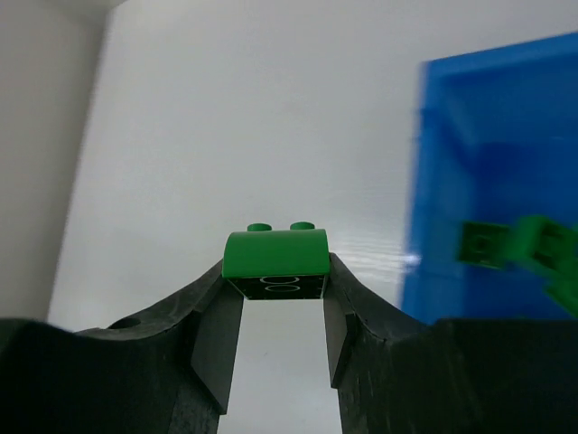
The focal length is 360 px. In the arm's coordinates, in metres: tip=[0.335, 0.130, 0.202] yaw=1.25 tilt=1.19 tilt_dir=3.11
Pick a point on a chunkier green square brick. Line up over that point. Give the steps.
Chunkier green square brick: pixel (484, 240)
Spot straight below the gripper: (283, 259)
Gap right in the picture ≈ 0.056 m
Gap up in the picture ≈ 0.026 m
Picture right, in the arm's axes = (cos(yaw), sin(yaw)) = (cos(1.25), sin(1.25)) = (0.315, 0.949)
Picture up, in the arm's axes = (-sin(yaw), cos(yaw)) = (-0.949, 0.315)
Move = gap right · picture right + gap up · picture up = 0.056 · (0.315, 0.949) + 0.026 · (-0.949, 0.315) = (-0.007, 0.061) m
Goal = tip + move = (0.335, 0.130) + (-0.007, 0.061) = (0.328, 0.191) m
Distance to move = √((-0.007)² + 0.061²) = 0.061 m
Lined up already (within 0.02 m)? 0.061 ≥ 0.02, so no
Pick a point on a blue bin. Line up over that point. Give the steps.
Blue bin: pixel (497, 158)
Spot straight below the gripper: (283, 259)
Gap right in the picture ≈ 0.069 m
Gap up in the picture ≈ 0.090 m
Picture right, in the arm's axes = (cos(yaw), sin(yaw)) = (cos(1.25), sin(1.25)) = (0.315, 0.949)
Picture up, in the arm's axes = (-sin(yaw), cos(yaw)) = (-0.949, 0.315)
Move = gap right · picture right + gap up · picture up = 0.069 · (0.315, 0.949) + 0.090 · (-0.949, 0.315) = (-0.064, 0.094) m
Goal = tip + move = (0.335, 0.130) + (-0.064, 0.094) = (0.271, 0.224) m
Distance to move = √((-0.064)² + 0.094²) = 0.114 m
Lined up already (within 0.02 m)? 0.114 ≥ 0.02, so no
